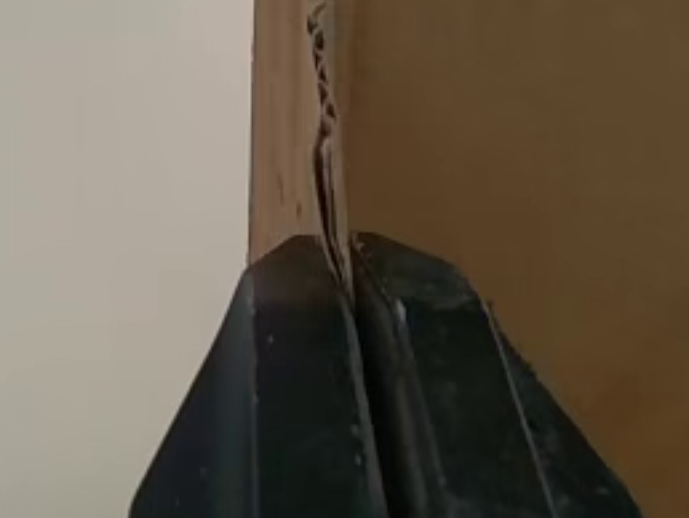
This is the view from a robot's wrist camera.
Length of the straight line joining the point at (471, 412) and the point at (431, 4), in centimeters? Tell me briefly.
As the crow flies, the point at (471, 412) to the point at (431, 4) is 7.2cm.
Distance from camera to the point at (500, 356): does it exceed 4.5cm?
Yes.
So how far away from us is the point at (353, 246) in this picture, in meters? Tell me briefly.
The point at (353, 246) sits 0.088m from the camera.
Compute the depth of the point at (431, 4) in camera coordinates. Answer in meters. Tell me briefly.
The point at (431, 4) lies at roughly 0.129m from the camera.
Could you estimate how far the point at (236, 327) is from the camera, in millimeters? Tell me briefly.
The z-distance from the camera to the point at (236, 327) is 79mm.
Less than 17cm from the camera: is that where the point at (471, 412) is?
Yes.
